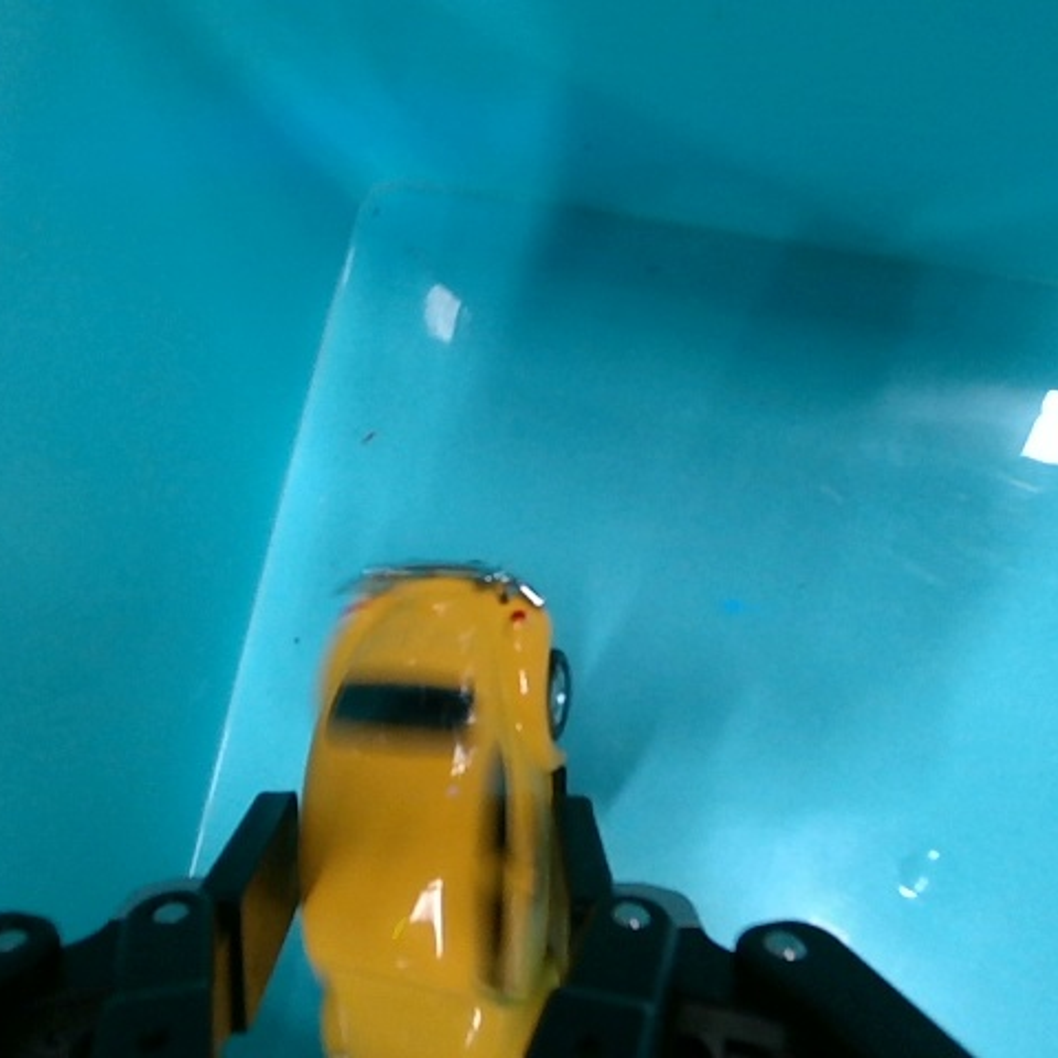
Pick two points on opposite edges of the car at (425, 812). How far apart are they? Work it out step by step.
Actual size ≈ 4.3 cm
Opposite edges: (300, 812), (558, 812)
Size in the image = 558 − 300 = 258 px
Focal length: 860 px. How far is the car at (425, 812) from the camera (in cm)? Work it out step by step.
Distance from the camera = focal length × actual size ÷ size in the image = 860 × 4.3 ÷ 258 = 14.3 cm
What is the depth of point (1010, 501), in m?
0.15
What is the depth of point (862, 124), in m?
0.13
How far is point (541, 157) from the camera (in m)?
0.16
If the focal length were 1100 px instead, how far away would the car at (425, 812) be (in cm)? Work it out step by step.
Distance from the camera = focal length × actual size ÷ size in the image = 1100 × 4.3 ÷ 258 = 18.3 cm
